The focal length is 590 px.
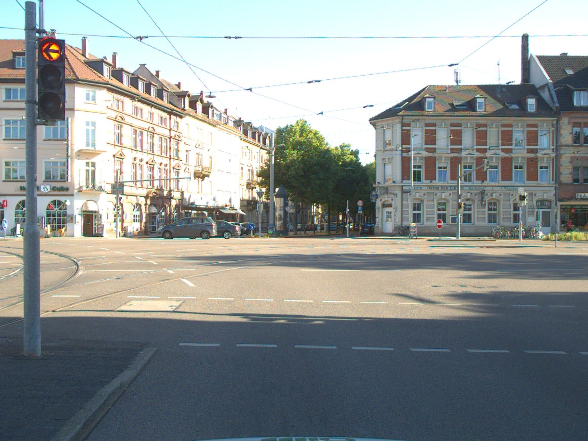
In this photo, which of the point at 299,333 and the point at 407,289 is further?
the point at 407,289

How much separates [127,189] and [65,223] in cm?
714

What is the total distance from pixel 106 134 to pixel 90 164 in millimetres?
3301

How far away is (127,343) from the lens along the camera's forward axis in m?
6.89

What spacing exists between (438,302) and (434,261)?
1000 cm

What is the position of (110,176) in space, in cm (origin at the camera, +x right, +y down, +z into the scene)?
(-1853, -418, 5933)

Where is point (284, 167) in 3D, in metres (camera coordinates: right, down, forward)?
(-1.03, -5.68, 66.99)

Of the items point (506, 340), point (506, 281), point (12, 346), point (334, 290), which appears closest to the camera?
point (12, 346)

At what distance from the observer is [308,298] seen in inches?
434

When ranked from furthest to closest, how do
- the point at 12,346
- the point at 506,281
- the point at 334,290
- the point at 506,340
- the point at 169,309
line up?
the point at 506,281
the point at 334,290
the point at 169,309
the point at 506,340
the point at 12,346

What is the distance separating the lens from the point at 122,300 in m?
10.3

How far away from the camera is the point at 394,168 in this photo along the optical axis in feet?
192

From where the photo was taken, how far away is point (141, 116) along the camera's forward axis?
6626 centimetres

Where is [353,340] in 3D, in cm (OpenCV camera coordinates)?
(75, 144, 747)

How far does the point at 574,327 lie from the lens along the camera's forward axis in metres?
8.76

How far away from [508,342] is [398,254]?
16011 mm

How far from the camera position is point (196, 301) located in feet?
33.8

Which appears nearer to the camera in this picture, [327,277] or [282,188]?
[327,277]

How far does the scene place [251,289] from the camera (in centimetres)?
1205

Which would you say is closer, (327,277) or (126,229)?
(327,277)

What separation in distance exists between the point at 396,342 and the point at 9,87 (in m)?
58.2

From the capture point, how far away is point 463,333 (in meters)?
8.07

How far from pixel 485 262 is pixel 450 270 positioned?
3.55m
